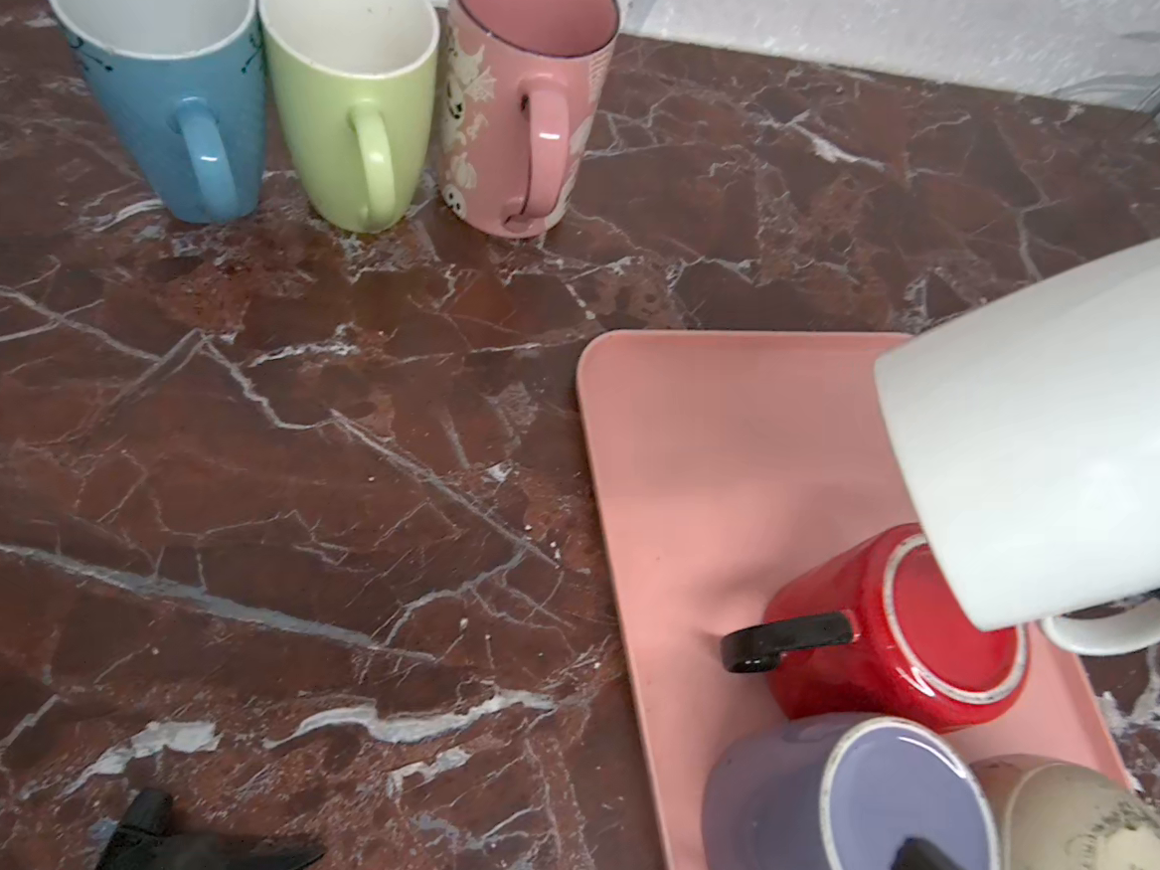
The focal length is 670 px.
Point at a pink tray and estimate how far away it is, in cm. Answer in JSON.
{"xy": [737, 430], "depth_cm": 40.4}
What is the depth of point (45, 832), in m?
0.255
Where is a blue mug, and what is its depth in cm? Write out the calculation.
Pixel: (153, 2)
Opposite edges: (103, 106), (258, 28)
Apparent size = √((258 − 103)² + (106 − 28)²) = 174 px
Physical size ≈ 7.7 cm
Depth = focal length × physical size ÷ apparent size = 670 × 7.7 ÷ 174 = 29.6 cm
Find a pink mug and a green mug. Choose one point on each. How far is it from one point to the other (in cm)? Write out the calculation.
Pink mug: at (531, 7), depth ≈ 36.6 cm
Green mug: at (352, 27), depth ≈ 35.6 cm
Offset in the image plane ≈ 9.6 cm
Depth offset = 36.6 − 35.6 = 1.0 cm
Total distance = √(offset in the image plane² + depth offset²) = √(9.6² + 1.0²) = 9.7 cm
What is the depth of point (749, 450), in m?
0.402
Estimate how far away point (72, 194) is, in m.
0.364
